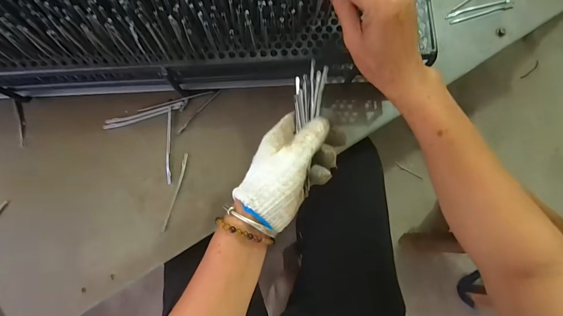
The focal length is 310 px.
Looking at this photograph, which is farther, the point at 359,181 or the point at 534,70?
the point at 534,70

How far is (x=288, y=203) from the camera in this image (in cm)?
28.1

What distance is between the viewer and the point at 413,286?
0.902 metres

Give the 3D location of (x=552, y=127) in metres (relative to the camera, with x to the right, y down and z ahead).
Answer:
(0.961, -0.107, 1.088)

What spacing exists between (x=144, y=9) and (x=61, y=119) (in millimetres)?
219

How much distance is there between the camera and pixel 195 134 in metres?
0.413

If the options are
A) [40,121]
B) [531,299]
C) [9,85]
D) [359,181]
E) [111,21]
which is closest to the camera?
[531,299]

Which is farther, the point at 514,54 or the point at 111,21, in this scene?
the point at 514,54

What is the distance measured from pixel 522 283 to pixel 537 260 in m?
0.024

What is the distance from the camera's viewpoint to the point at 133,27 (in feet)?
1.019

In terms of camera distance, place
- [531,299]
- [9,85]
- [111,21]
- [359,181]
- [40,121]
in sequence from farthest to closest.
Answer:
[359,181], [40,121], [9,85], [111,21], [531,299]

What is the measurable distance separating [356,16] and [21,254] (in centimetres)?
49.6

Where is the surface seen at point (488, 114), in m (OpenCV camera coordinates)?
(0.708, -0.150, 1.049)

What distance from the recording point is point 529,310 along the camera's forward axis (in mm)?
261

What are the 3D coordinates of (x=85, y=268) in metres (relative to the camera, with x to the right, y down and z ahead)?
(-0.253, 0.143, 0.396)

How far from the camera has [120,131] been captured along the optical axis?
41.4 cm

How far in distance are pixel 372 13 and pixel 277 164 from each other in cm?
15.4

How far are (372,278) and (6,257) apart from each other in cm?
54.3

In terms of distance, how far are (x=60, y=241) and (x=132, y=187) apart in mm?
118

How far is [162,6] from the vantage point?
30.8cm

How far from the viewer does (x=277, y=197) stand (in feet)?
0.889

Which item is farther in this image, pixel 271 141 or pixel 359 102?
pixel 359 102

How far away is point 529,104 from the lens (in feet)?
3.534
